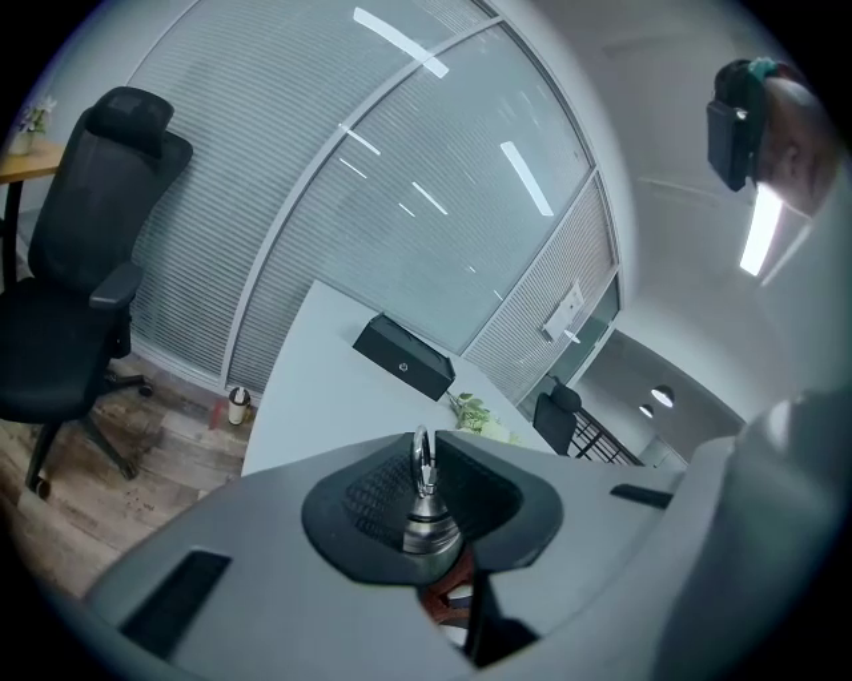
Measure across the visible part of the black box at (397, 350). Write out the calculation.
Actual size ~ 23.8 cm
Edge pixels: (364, 328), (449, 385)
Apparent size = sqrt((449 - 364)**2 + (385 - 328)**2) = 102 px
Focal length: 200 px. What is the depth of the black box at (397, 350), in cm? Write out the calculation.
Depth = focal length * actual size / apparent size = 200 * 23.8 / 102 = 46.7 cm
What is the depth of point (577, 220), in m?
1.03
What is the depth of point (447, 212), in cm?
76.1
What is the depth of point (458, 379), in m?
0.75
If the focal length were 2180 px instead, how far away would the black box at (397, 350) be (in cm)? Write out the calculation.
Depth = focal length * actual size / apparent size = 2180 * 23.8 / 102 = 508.7 cm
